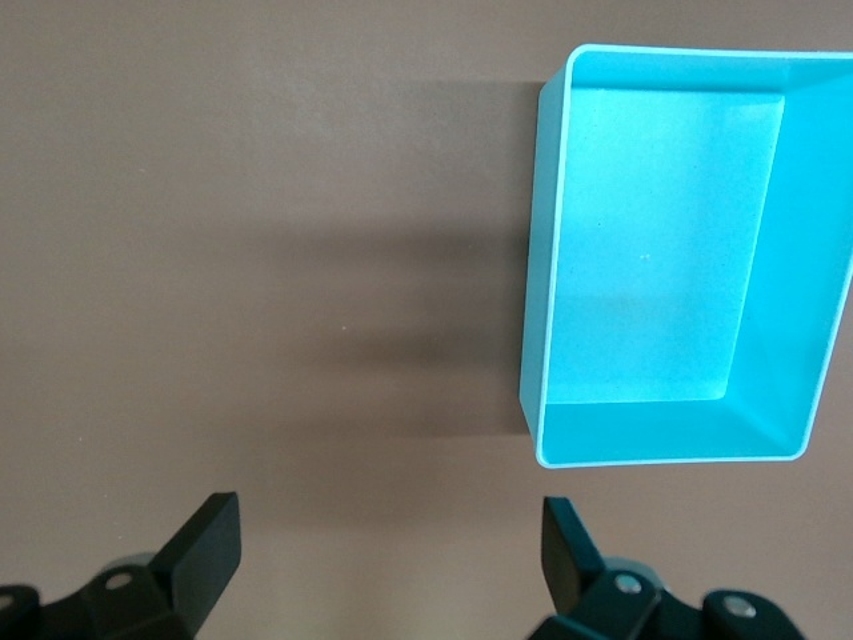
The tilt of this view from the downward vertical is 16°.
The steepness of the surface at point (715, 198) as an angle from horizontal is 0°.
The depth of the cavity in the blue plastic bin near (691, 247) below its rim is 10 centimetres.
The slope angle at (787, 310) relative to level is 87°.
